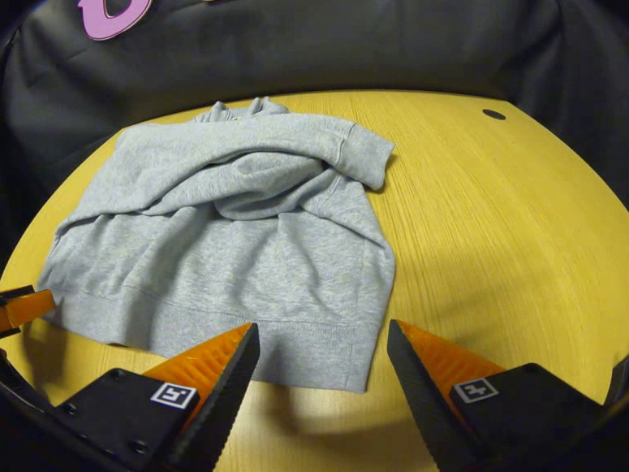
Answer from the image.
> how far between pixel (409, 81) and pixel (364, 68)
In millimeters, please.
115 mm
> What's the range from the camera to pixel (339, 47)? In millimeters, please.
427 mm
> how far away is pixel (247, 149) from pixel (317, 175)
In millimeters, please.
70 mm
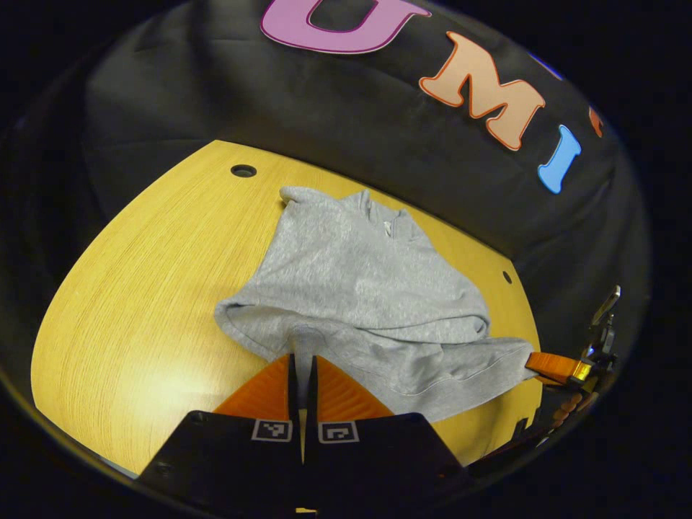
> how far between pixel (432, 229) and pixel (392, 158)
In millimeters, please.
223 mm
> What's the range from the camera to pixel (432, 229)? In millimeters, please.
564 mm
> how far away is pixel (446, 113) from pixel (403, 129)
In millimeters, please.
115 mm
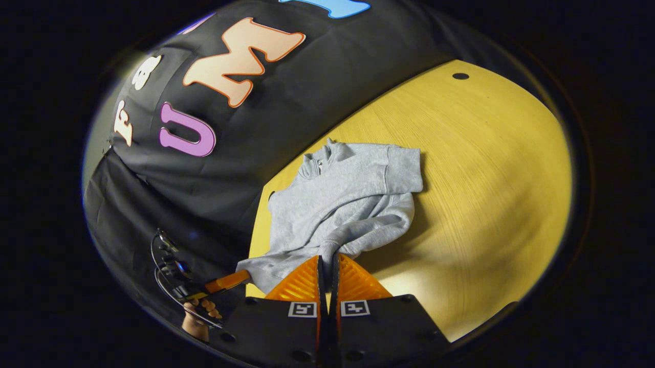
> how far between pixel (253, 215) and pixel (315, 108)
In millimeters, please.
775 mm
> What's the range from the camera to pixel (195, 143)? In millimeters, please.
499 mm
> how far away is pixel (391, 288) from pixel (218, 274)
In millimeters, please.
998 mm
